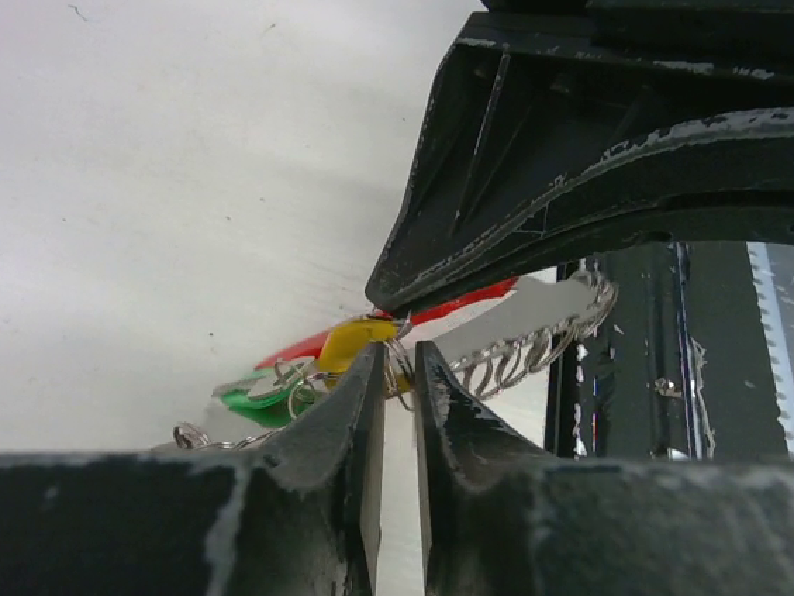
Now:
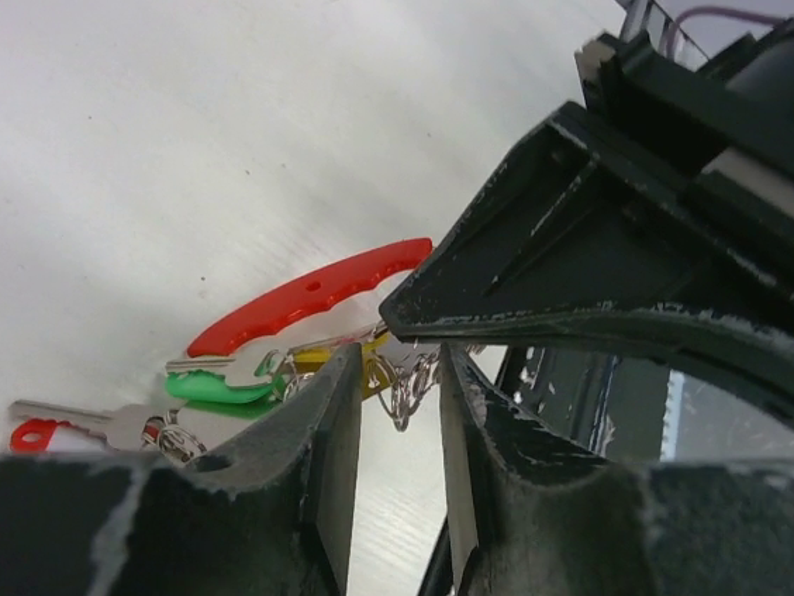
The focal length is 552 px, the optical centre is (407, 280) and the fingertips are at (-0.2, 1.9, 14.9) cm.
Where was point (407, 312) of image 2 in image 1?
[388, 283]
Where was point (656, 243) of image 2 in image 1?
[607, 108]
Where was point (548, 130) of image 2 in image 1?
[459, 48]
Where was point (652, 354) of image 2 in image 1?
[649, 228]
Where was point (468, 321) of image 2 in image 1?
[443, 266]
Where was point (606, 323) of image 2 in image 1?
[570, 204]
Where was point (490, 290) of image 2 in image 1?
[457, 228]
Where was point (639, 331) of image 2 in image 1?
[610, 200]
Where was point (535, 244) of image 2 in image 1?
[483, 162]
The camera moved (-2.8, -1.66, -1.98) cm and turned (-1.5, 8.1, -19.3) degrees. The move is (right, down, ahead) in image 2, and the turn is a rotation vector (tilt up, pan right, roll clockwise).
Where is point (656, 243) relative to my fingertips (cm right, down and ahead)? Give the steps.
Match in image 1: (607, 108)
Lens distortion: small
Without the rotation = (607, 108) rotated by (1.5, -8.1, 19.3) degrees = (570, 161)
Parallax in x = 570 - 656 = -86 px
Pixels from centre = 570 - 407 = 163 px
Depth = (focal length * move right - pixels from centre * move ahead) / parallax = (552 * (-2.8) - 163 * (-1.98)) / (-86) = (-1545.6 - (-322.74)) / (-86) = -1222.86 / (-86) = 14.2 cm
Right of the camera = (x - centre x) * depth / focal length = (656 - 407) * 14.2 / 552 = 6.4 cm
Down from the camera = (y - centre y) * depth / focal length = (243 - 280) * 14.2 / 552 = -1.0 cm
Offset = (right, down, depth) - fingertips = (6.4, -1.0, 14.2) - (-0.2, 1.9, 14.9) = (6.6, -2.9, -0.7) cm
Would closing now pinch that exact spot? no
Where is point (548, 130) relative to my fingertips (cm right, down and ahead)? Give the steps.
Match in image 1: (459, 48)
Lens distortion: small
Without the rotation = (459, 48) rotated by (1.5, -8.1, 19.3) degrees = (458, 52)
Parallax in x = 458 - 548 = -90 px
Pixels from centre = 458 - 407 = 51 px
Depth = (focal length * move right - pixels from centre * move ahead) / parallax = (552 * (-2.8) - 51 * (-1.98)) / (-90) = (-1545.6 - (-100.98)) / (-90) = -1444.62 / (-90) = 16.1 cm
Right of the camera = (x - centre x) * depth / focal length = (548 - 407) * 16.1 / 552 = 4.1 cm
Down from the camera = (y - centre y) * depth / focal length = (130 - 280) * 16.1 / 552 = -4.4 cm
Offset = (right, down, depth) - fingertips = (4.1, -4.4, 16.1) - (-0.2, 1.9, 14.9) = (4.3, -6.3, 1.2) cm
Would closing now pinch that exact spot? no
